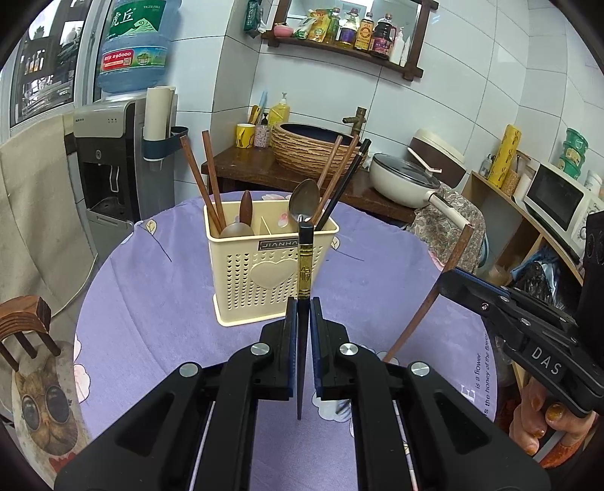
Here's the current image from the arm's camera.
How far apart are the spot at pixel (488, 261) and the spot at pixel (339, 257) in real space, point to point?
1123mm
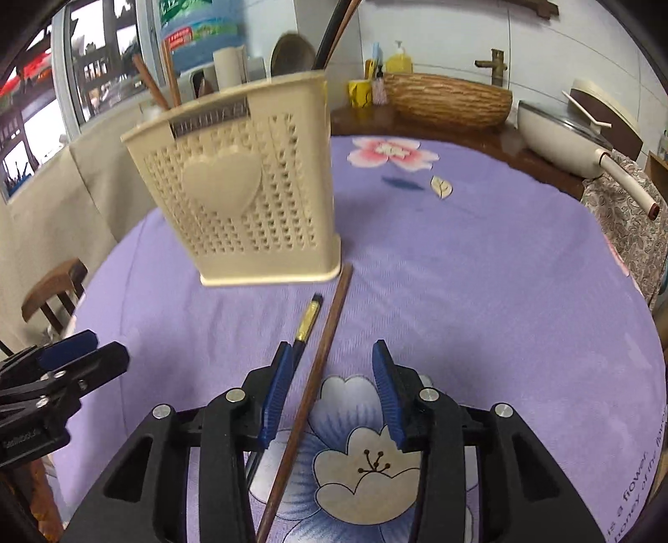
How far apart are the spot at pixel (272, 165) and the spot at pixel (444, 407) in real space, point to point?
146mm
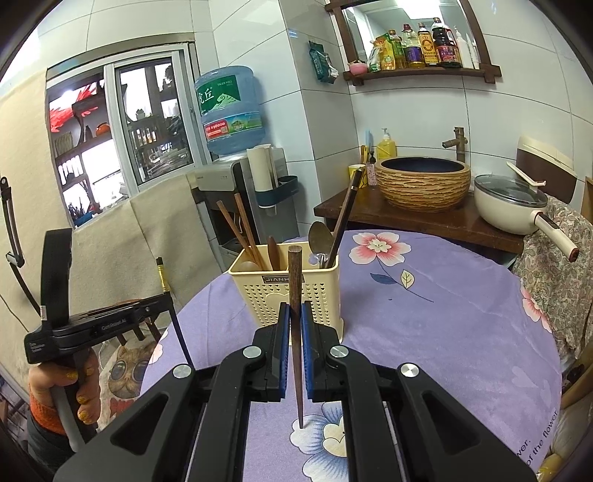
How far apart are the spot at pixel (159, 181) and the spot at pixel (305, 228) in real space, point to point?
745mm
